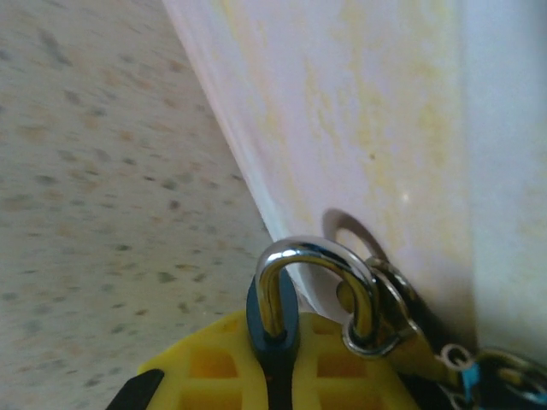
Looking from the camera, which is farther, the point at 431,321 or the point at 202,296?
the point at 202,296

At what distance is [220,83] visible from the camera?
0.280 ft

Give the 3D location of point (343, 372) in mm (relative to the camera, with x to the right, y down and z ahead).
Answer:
(14, 33, 67)

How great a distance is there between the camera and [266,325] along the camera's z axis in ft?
0.230

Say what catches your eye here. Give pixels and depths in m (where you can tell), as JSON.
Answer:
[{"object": "key", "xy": [409, 323], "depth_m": 0.064}, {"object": "pink box", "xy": [385, 102]}, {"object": "small ring", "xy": [375, 341]}]

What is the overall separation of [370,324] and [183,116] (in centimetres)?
6.5

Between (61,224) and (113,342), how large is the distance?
36mm

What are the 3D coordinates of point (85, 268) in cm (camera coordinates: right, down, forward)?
(-4.7, 1.5, 8.3)

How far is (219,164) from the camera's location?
0.305 ft

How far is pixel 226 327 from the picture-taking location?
0.081m

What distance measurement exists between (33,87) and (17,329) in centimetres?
5.6

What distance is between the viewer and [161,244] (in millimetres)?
91

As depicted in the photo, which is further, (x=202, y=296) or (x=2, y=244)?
(x=202, y=296)

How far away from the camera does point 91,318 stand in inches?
3.40

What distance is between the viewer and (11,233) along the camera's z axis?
2.87 inches

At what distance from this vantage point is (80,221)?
7.9 cm

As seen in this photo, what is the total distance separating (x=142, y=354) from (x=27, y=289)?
36mm
